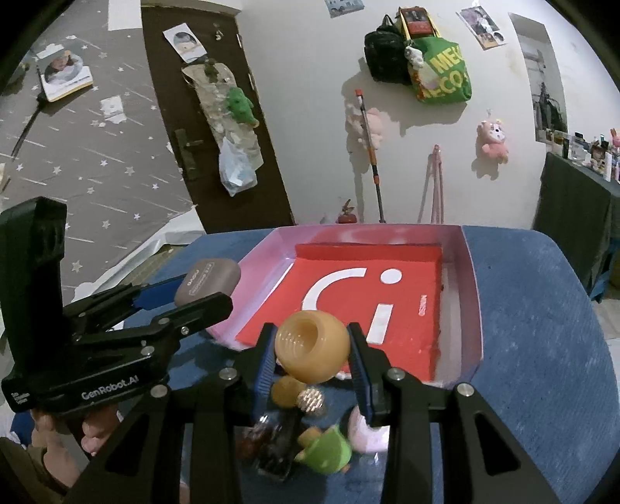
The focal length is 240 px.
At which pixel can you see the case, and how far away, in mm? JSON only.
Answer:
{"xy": [207, 280], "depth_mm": 158}

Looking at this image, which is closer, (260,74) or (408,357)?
(408,357)

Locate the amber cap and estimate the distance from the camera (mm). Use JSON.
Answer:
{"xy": [312, 345], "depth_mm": 104}

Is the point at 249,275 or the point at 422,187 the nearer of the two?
the point at 249,275

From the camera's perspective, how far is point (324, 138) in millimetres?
1359

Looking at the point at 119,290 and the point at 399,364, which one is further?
the point at 399,364

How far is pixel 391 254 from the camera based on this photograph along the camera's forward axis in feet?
1.18

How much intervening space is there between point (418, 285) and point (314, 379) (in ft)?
0.86

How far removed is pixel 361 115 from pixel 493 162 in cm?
84.3

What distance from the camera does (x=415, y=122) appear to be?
107.5 cm

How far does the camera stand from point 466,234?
387 mm

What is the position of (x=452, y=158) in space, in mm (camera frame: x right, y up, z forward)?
(837, 652, 1111)

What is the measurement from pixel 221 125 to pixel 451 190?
1.38 m

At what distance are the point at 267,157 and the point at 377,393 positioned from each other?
5.380ft

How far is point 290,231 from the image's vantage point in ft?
1.39

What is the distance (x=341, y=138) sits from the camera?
131.6 cm

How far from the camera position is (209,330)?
29.7 cm

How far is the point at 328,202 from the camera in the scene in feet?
5.41

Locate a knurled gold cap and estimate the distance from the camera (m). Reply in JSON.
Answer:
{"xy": [310, 401], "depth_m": 0.194}

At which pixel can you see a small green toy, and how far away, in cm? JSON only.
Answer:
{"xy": [328, 449], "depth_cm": 14.9}

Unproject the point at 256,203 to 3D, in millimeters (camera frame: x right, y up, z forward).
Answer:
(-334, 407, 1406)
